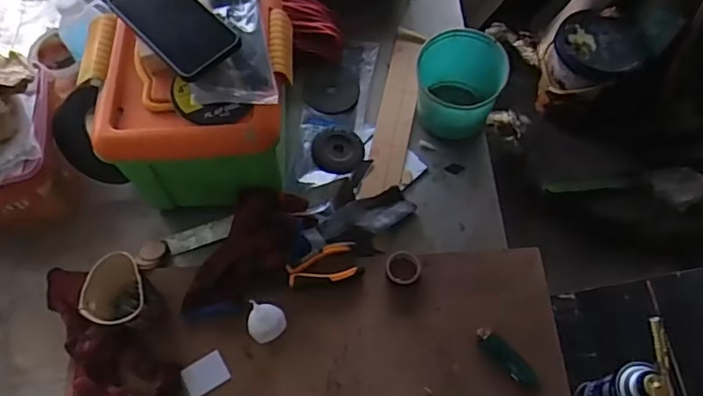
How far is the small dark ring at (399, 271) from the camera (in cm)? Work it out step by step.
Edge pixels: (385, 268), (421, 268)
Physical span ≈ 4.6 cm
Span in the image = 421 − 385 = 36 px
Focal length ≈ 560 px
Depth = focal length × physical span ÷ span in the image = 560 × 4.6 ÷ 36 = 71.6 cm
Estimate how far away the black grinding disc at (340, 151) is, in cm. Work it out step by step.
Edge pixels: (310, 150), (364, 150)
Physical span ≈ 8.0 cm
Span in the image = 364 − 310 = 54 px
Depth = focal length × physical span ÷ span in the image = 560 × 8.0 ÷ 54 = 83.0 cm
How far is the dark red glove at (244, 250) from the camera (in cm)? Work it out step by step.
Edge pixels: (282, 192), (216, 311)
Physical span ≈ 17.4 cm
Span in the image = √((282 − 216)² + (311 − 192)²) = 136 px
Depth = focal length × physical span ÷ span in the image = 560 × 17.4 ÷ 136 = 71.6 cm
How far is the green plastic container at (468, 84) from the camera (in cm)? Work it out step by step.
Edge pixels: (461, 28), (461, 139)
Physical span ≈ 16.0 cm
Span in the image = 139 − 28 = 111 px
Depth = focal length × physical span ÷ span in the image = 560 × 16.0 ÷ 111 = 80.7 cm
